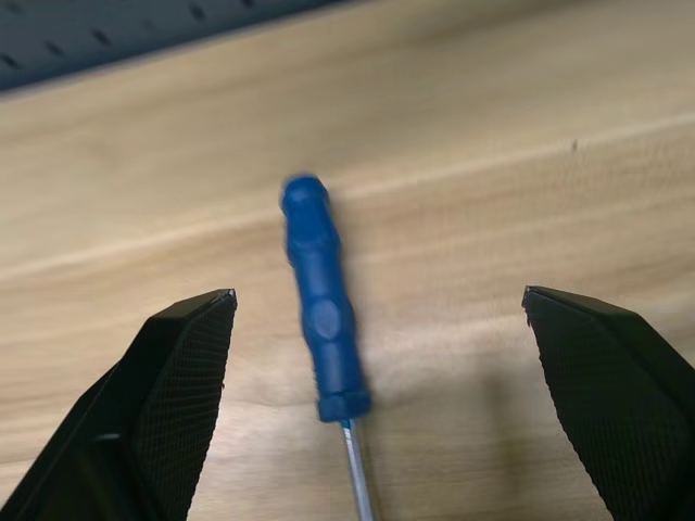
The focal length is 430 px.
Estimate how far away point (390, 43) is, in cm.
19.4
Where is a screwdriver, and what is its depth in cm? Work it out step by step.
Pixel: (343, 401)
Opposite edges: (310, 353), (355, 344)
Apparent size = √((355 - 310)² + (353 - 344)²) = 46 px
True size ≈ 1.5 cm
Distance = focal length × true size / apparent size = 430 × 1.5 / 46 = 14.0 cm
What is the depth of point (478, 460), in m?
0.135
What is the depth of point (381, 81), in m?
0.188
